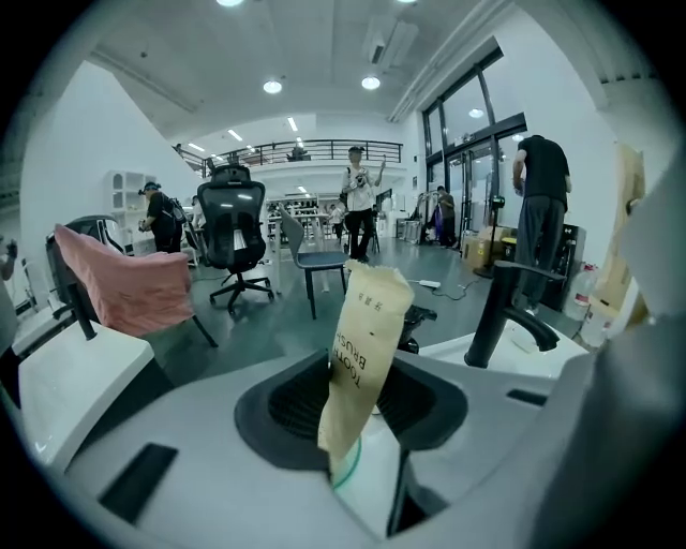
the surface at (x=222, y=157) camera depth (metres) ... 4.49
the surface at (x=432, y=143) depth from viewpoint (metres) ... 3.78
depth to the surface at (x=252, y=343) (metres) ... 0.88
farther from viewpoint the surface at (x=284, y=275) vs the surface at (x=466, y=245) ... surface at (x=466, y=245)
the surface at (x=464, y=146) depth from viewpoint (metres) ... 2.62
